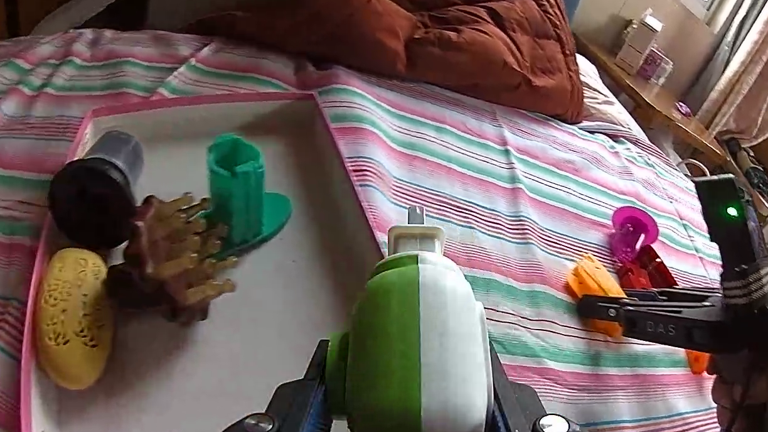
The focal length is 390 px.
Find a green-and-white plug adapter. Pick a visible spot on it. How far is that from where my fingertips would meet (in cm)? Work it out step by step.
Where the fingertips would meet: at (402, 349), depth ≈ 13.1 cm
Green-and-white plug adapter: at (416, 378), depth ≈ 8.4 cm
Forward = object depth - fingertip depth = 8.4 - 13.1 = -4.7 cm
Right of the fingertips ≈ 0.3 cm
Down from the fingertips ≈ -0.5 cm
Total distance = √(forward² + right² + down²) = √((-4.7)² + 0.3² + (-0.5)²) = 4.7 cm
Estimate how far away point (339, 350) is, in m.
0.103
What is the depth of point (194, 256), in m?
0.149
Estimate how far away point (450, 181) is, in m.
0.327
